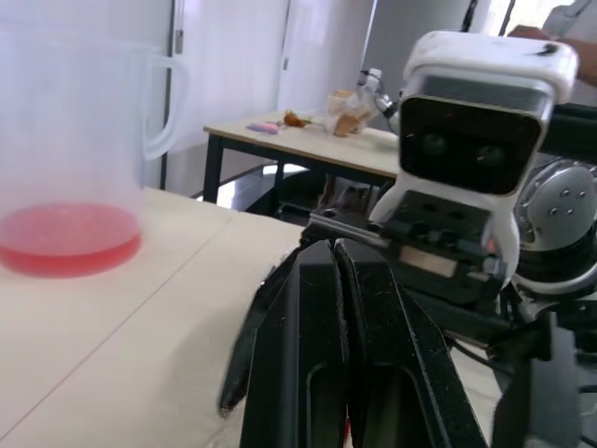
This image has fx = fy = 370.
Tell me how far into the scene pixel (156, 298) sits, measured from the camera. Use mm.
I'd estimate 409 millimeters.
What's the camera depth reading for pixel (82, 356) in mm?
Its depth is about 317 millimeters.
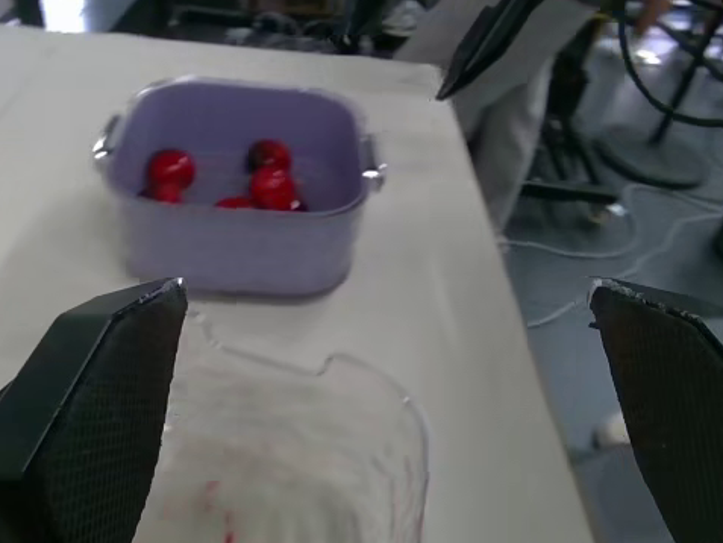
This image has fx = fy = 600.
Tell me how far into the scene pixel (209, 302) sits, measured from the camera. Use mm.
I'd estimate 346 millimeters.
What's the camera depth reading for pixel (12, 246) in mm?
Its depth is about 361 millimeters.
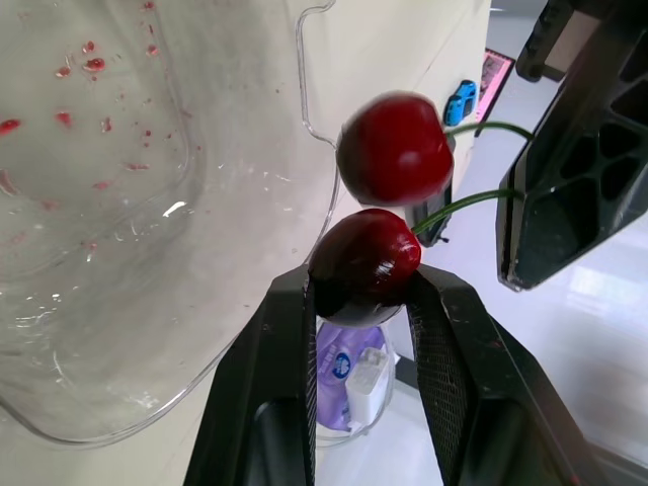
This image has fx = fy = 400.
Tell me how far into the scene pixel (269, 140) sits, measured from the camera. Use mm.
I'd estimate 254 millimeters.
What's the camera depth reading for pixel (366, 267) in mm?
Its depth is about 89 millimeters.
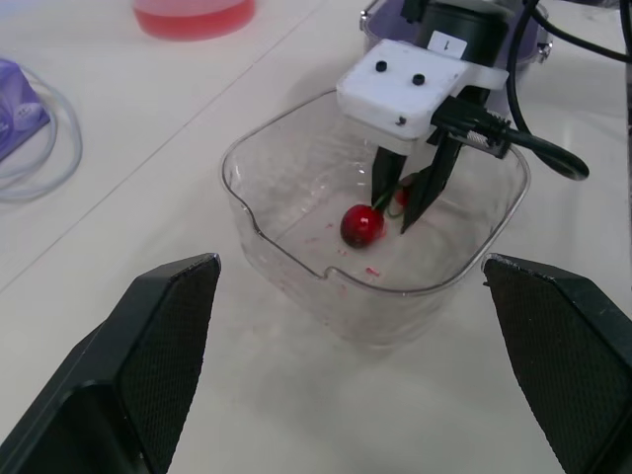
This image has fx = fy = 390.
Tell me how far into the scene pixel (78, 108) sits, measured from the camera. Use mm.
I'd estimate 395 millimeters.
What's the camera depth reading for pixel (67, 187) in mm?
Its depth is about 322 millimeters.
